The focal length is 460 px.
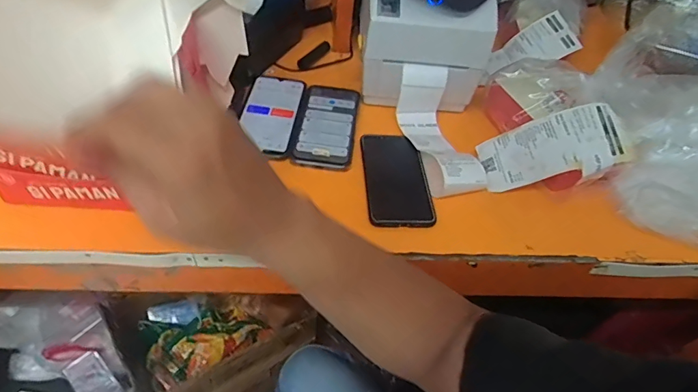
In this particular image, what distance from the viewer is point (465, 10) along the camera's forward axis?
61.6cm

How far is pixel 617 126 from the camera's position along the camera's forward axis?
571mm

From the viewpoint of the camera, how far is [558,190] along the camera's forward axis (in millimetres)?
570

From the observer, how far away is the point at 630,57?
56.3 centimetres

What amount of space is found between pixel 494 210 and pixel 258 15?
444mm

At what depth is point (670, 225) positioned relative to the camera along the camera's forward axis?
0.570 m

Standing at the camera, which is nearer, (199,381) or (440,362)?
(440,362)

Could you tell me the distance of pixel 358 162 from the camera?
595 millimetres

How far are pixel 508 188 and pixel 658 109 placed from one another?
0.753 feet

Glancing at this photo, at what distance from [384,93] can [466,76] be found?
11.9 centimetres

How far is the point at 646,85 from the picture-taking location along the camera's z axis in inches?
23.24

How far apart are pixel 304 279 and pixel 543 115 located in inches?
17.78

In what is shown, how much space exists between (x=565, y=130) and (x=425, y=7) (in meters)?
0.239

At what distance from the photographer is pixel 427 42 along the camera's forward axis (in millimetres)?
601

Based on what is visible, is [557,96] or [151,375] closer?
[557,96]

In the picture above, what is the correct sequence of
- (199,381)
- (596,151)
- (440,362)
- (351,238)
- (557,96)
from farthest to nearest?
(199,381) → (557,96) → (596,151) → (440,362) → (351,238)

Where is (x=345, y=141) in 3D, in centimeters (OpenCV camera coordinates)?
(-0.5, -7.3, 61.6)

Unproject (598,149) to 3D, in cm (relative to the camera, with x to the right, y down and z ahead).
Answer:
(30.5, -5.6, 55.7)

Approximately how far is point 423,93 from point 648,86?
0.289 m

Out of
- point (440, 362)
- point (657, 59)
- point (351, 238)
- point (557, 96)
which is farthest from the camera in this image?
point (657, 59)

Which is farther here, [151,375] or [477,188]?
[151,375]

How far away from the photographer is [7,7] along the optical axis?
10.74 inches

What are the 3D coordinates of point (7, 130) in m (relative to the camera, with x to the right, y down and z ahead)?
(-0.222, -0.042, 0.296)
